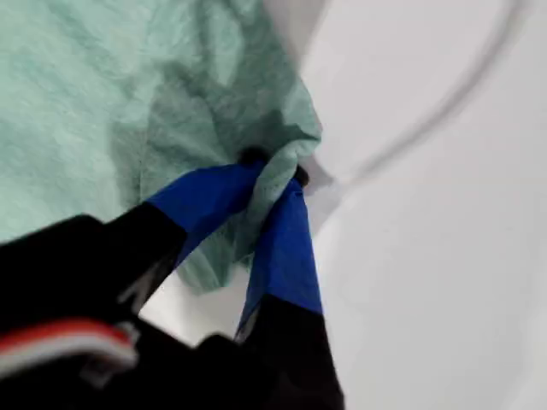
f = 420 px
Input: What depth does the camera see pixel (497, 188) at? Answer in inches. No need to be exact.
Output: 7 inches
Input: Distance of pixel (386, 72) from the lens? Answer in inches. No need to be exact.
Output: 7 inches
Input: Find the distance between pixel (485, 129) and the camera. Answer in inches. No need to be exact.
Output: 7 inches
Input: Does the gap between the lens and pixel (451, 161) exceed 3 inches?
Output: yep
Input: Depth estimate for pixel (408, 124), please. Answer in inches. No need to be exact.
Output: 7 inches
